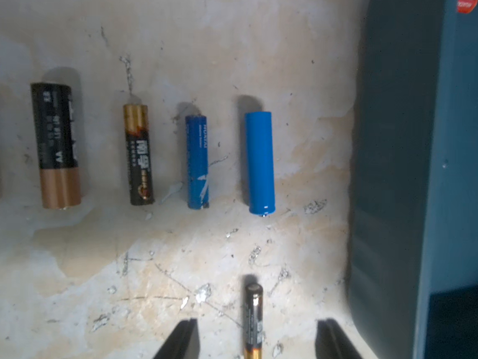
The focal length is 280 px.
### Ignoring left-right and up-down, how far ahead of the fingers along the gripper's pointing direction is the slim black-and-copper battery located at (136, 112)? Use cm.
About 6.0 cm along the axis.

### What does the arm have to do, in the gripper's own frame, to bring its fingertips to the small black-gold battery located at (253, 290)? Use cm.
Go 0.6 cm to the left, 3.3 cm down and 4.6 cm forward.

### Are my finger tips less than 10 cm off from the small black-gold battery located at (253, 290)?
yes

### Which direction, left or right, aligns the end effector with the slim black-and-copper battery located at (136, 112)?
Hmm, left.

